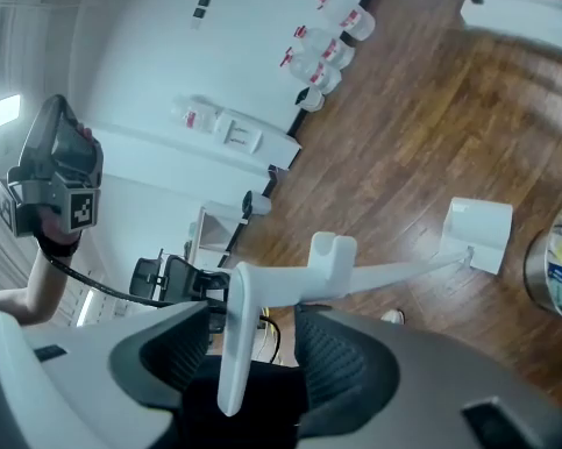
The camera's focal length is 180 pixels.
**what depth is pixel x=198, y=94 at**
around 1.32 meters

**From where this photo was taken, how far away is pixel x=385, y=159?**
around 0.87 meters

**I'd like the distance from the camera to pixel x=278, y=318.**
around 1.40 meters

